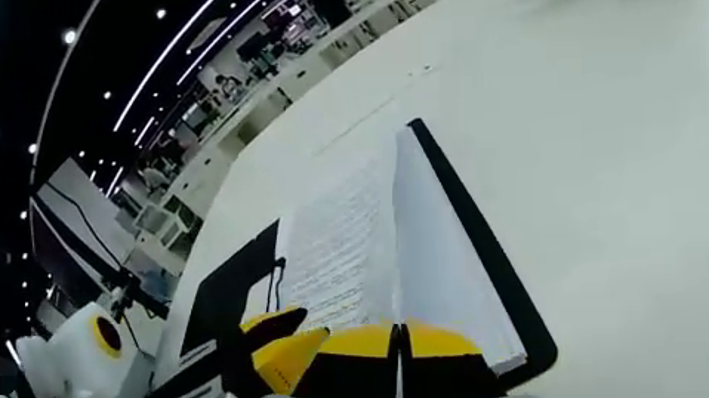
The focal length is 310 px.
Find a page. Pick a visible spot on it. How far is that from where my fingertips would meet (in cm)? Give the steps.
Where the fingertips would meet: pixel (401, 332), depth ≈ 12.5 cm
Page: pixel (447, 292), depth ≈ 18.4 cm
Ahead = object depth - fingertip depth = 18.4 - 12.5 = 5.9 cm
Right of the fingertips ≈ 3.0 cm
Down from the fingertips ≈ 0.1 cm
Straight-line distance = √(ahead² + right² + down²) = √(5.9² + 3.0² + 0.1²) = 6.6 cm
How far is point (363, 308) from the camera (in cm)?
21.6
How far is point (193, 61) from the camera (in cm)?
477.6
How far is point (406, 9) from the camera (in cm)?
434.4
